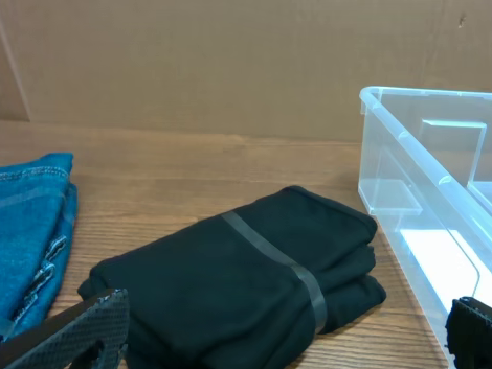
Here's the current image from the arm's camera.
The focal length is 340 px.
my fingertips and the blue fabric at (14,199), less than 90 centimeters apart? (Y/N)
Y.
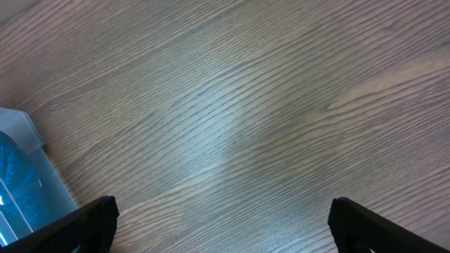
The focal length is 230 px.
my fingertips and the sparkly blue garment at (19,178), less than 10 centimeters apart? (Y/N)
N.
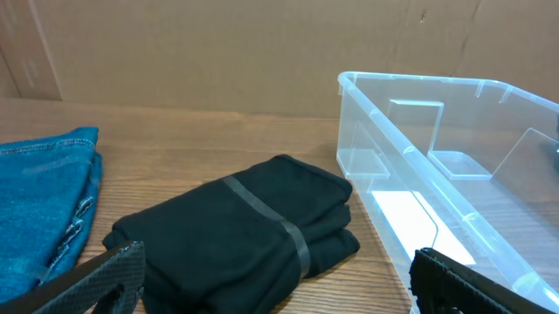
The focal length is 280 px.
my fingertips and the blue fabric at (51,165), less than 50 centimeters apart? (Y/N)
Y.
